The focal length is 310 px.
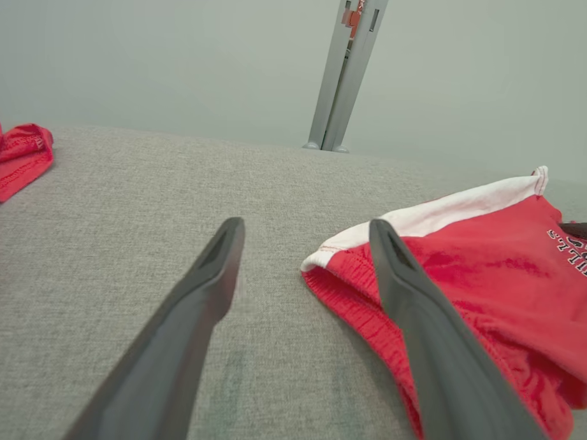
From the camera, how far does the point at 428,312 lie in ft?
0.229

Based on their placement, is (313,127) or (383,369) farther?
(313,127)

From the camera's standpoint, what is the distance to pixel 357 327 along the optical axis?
0.162 m

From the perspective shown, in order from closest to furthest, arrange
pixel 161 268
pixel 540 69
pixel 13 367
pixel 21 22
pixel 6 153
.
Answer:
pixel 13 367 → pixel 161 268 → pixel 6 153 → pixel 21 22 → pixel 540 69

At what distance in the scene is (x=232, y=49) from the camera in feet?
1.740

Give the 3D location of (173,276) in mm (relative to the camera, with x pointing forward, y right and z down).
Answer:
(175, -67, 32)

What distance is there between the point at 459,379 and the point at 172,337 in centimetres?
5.7

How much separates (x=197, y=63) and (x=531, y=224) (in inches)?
21.38

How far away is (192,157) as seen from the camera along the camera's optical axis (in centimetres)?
28.4

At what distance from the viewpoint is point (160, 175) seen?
24.8 cm

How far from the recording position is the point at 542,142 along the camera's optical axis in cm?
73.7

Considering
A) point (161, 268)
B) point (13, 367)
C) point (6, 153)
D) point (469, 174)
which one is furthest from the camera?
point (469, 174)

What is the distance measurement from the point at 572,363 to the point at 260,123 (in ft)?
1.918

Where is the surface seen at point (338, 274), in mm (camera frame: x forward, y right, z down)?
(172, 25, 30)

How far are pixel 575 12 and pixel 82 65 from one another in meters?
0.913

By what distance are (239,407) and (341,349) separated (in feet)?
0.185

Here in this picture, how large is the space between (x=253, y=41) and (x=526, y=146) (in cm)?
68.8

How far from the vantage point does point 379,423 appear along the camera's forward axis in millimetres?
138

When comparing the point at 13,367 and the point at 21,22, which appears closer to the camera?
the point at 13,367

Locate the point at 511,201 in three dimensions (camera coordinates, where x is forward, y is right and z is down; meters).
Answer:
(0.279, 0.200, -0.017)

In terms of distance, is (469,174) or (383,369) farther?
(469,174)

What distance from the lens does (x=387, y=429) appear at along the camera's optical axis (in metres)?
0.137

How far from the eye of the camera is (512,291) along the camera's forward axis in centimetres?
19.4
